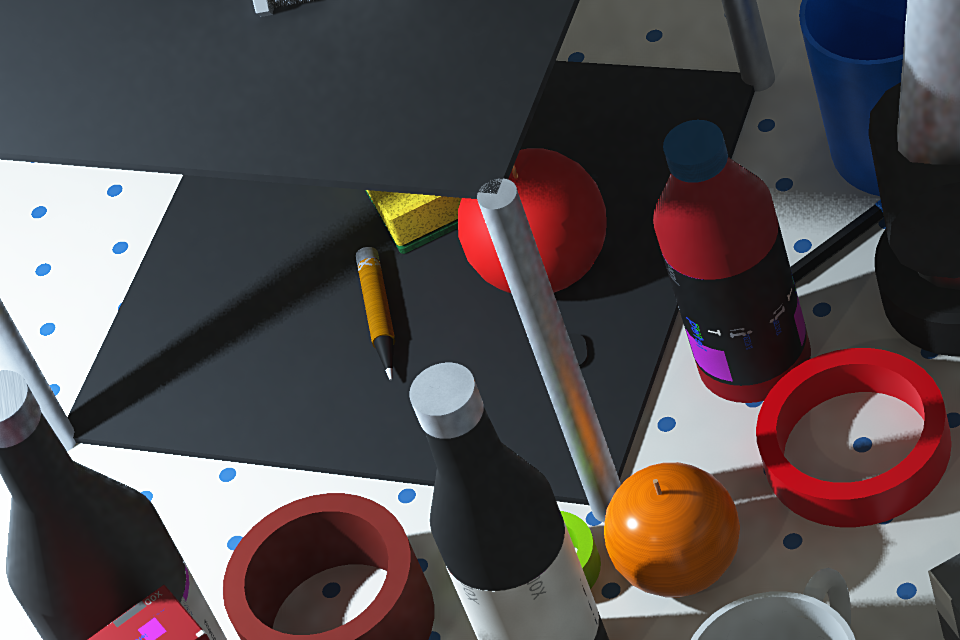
Between the pencil located at (837, 242) and the bottle located at (498, 522), the one that lies farther from the camera is the pencil.
Measured from the camera, the farther of pixel (65, 341) and pixel (166, 601) is pixel (65, 341).
Pixel (311, 464) is more remote from the camera than pixel (509, 574) by 0.23 m.
The z-distance from the camera to pixel (432, 209) is 1.74 m.
